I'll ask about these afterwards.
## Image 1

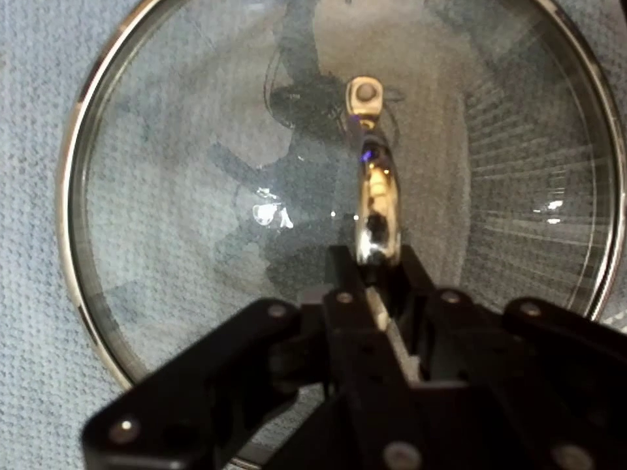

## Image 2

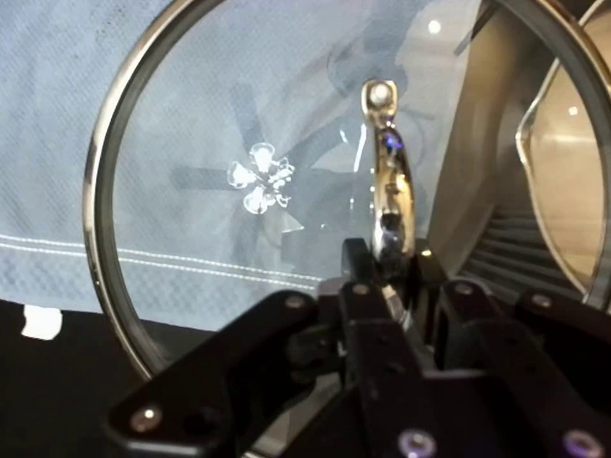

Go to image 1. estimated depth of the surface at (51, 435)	22 cm
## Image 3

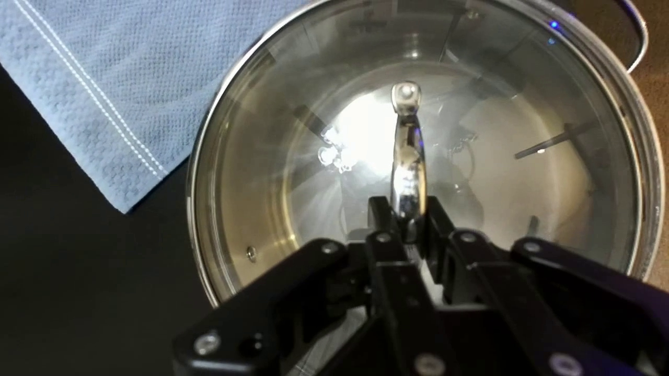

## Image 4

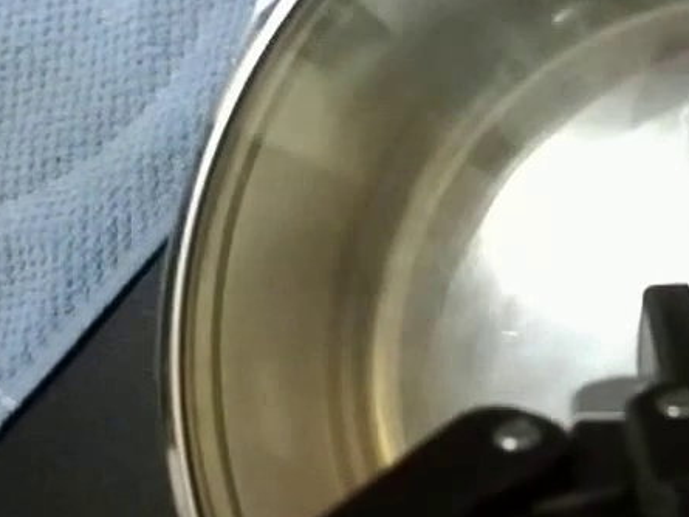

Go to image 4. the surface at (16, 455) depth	39 cm
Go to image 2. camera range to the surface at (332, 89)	38 cm
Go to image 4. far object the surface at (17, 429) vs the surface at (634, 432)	the surface at (17, 429)
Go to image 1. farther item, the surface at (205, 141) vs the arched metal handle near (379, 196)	the surface at (205, 141)
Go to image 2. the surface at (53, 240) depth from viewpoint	41 cm
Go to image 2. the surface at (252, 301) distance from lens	41 cm
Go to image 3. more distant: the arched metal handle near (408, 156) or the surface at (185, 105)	the surface at (185, 105)
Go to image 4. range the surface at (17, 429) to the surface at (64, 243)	6 cm
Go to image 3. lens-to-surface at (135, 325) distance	37 cm
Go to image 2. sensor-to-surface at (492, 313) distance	12 cm
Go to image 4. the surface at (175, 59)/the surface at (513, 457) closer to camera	the surface at (513, 457)
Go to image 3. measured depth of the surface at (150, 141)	36 cm
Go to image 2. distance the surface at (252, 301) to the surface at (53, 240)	18 cm
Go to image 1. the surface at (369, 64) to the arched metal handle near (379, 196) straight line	8 cm
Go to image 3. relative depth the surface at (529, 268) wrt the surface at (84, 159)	-26 cm
